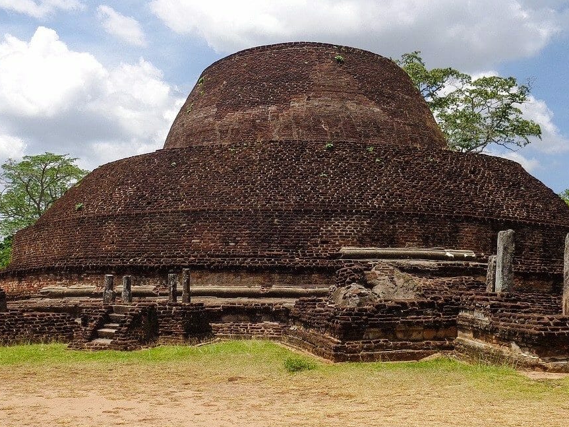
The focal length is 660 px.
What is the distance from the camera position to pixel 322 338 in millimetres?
8921

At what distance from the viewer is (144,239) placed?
1405cm

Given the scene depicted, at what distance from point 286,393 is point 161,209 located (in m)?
8.50

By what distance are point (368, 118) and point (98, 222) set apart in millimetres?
7391

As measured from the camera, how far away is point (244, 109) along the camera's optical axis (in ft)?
58.1

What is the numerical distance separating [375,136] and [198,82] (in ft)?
20.6

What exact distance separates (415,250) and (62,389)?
8272 mm

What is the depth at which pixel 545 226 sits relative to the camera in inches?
594

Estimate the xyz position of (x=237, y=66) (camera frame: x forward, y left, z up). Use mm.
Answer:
(19023, 1371, 4247)

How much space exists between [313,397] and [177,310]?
5.33 m

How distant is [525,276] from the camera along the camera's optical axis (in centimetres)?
1414

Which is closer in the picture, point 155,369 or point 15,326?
point 155,369

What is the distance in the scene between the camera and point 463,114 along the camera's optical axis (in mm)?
27532

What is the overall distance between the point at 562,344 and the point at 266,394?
3.43 m

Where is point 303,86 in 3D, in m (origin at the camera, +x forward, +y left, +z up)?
(17.85, -0.53, 3.47)

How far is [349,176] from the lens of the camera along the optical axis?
47.1ft

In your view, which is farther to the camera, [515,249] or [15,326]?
[515,249]

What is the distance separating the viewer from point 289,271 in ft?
42.7

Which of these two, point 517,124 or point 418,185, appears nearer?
point 418,185

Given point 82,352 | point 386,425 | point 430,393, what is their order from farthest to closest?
point 82,352 → point 430,393 → point 386,425

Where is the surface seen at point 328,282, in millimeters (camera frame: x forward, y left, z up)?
(12932, -875, -1364)

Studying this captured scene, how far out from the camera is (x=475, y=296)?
873cm

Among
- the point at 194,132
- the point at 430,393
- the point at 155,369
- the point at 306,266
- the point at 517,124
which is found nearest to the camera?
the point at 430,393
